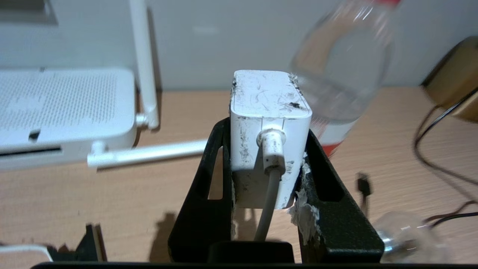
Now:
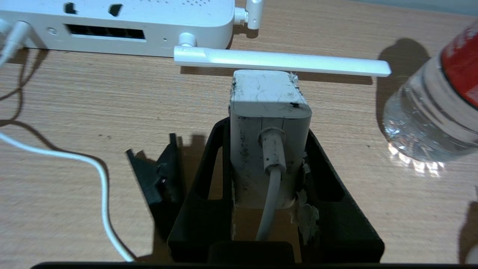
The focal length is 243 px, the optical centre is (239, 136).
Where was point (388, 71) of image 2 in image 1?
hidden
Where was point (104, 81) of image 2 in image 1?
[27, 192]
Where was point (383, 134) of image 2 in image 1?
hidden
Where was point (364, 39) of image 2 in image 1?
hidden
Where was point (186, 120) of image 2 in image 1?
[103, 210]
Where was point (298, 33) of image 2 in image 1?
[192, 122]
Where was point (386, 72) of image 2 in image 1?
hidden
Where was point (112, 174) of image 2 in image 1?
out of view
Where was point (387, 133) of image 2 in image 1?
hidden
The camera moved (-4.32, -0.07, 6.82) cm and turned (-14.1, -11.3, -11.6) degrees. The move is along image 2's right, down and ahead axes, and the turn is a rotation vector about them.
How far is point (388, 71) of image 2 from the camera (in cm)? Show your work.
Same point in image 1: hidden, so can't triangulate
Depth ≈ 18.3 cm
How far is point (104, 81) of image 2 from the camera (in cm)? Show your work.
Same point in image 1: (27, 192)
Lens distortion: small
With the camera's turn undone = (27, 192) rotated by (14.1, 11.3, 11.6) degrees = (100, 95)
Parallax in y = 95 - 81 = 14 px
Pixels from centre = 95 - 136 = -41 px
Depth = (focal length × move down - pixels from centre × move ahead) / parallax = (243 × (-0.07) - (-41) × 6.82) / 14 = (-17.01 - (-279.62)) / 14 = 262.61 / 14 = 18.8 cm
